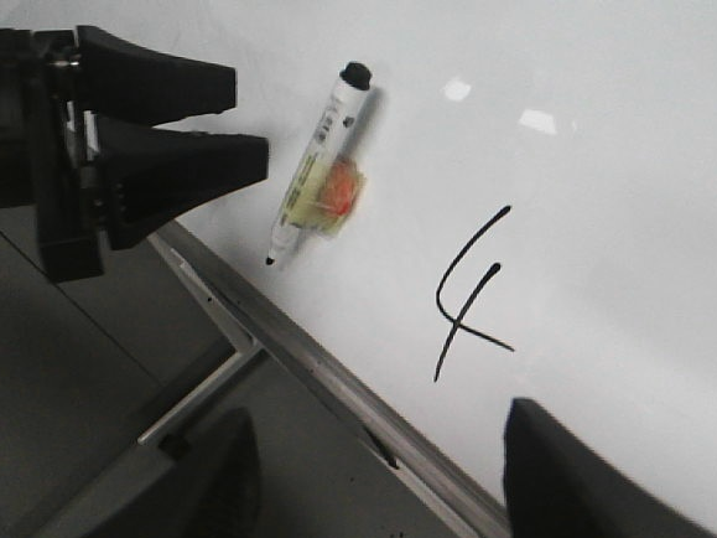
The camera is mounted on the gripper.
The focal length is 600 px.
1. left or right for the marker seen at [347, 98]
A: left B: right
A: left
2. Robot self-check: advance 140 mm in gripper direction; still short of the marker seen at [347, 98]?
A: No B: Yes
B: Yes
